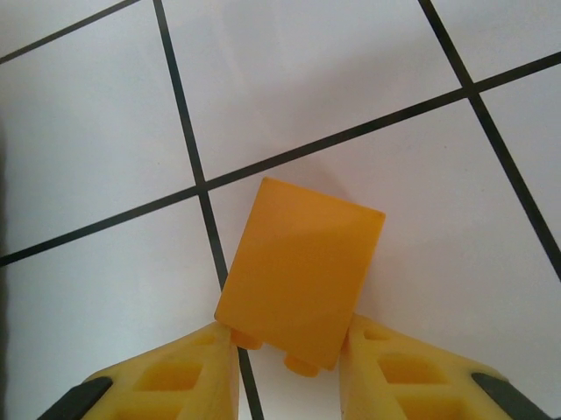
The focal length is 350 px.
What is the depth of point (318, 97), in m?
0.13
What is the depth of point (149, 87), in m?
0.14
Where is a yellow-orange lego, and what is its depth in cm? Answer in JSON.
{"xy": [300, 267], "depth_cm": 8.1}
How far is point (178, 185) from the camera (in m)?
0.13
